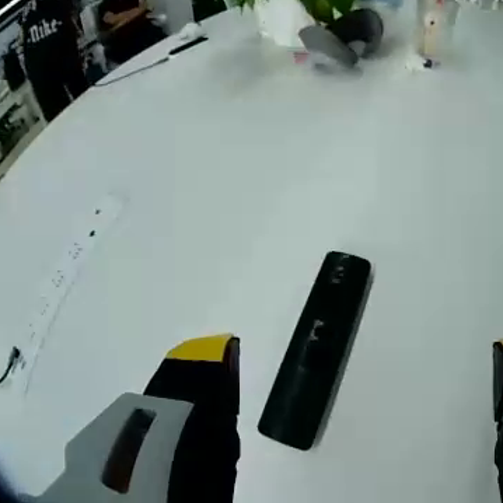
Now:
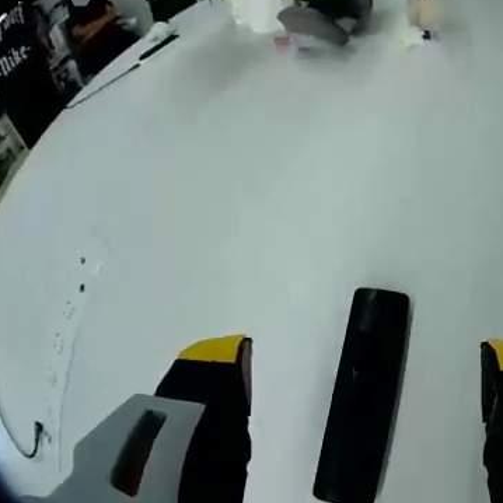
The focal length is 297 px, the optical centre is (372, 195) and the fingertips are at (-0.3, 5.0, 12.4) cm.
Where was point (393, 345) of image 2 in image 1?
[352, 299]
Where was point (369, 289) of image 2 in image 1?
[340, 252]
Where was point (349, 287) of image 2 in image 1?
[324, 254]
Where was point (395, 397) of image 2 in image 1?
[347, 343]
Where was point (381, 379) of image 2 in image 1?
[338, 326]
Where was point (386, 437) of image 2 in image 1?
[333, 379]
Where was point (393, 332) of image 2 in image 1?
[354, 289]
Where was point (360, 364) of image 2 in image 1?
[322, 312]
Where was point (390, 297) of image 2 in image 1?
[356, 261]
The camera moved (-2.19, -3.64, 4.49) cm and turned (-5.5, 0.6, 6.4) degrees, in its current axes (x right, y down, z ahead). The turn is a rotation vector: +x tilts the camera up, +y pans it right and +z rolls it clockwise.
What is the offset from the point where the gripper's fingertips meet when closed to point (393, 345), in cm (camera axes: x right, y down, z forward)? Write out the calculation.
Same point in image 1: (352, 299)
Lens distortion: too large to triangulate
Depth ≈ 16.8 cm
Right of the camera ≈ 1.3 cm
Down from the camera ≈ 9.3 cm
Offset = (right, down, depth) − fingertips = (1.3, 9.3, 16.8) − (-0.3, 5.0, 12.4) = (1.6, 4.3, 4.4) cm
Between the fingers? no
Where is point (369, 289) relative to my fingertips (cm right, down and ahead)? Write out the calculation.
Same point in image 1: (340, 252)
Lens distortion: small
With the camera's turn undone = (340, 252) rotated by (5.5, -0.6, -6.4) degrees = (342, 226)
Parallax in y = 226 − 289 = -63 px
Pixels from centre = 226 − 195 = 31 px
Depth = (focal length × move down − pixels from centre × move ahead) ÷ parallax = (297 × (-3.64) − 31 × 4.49) ÷ (-63) = (-1081.08 − 139.19) ÷ (-63) = -1220.27 ÷ (-63) = 19.4 cm
Right of the camera ≈ -0.2 cm
Down from the camera ≈ 6.3 cm
Offset = (right, down, depth) − fingertips = (-0.2, 6.3, 19.4) − (-0.3, 5.0, 12.4) = (0.1, 1.3, 7.0) cm
Between the fingers? no
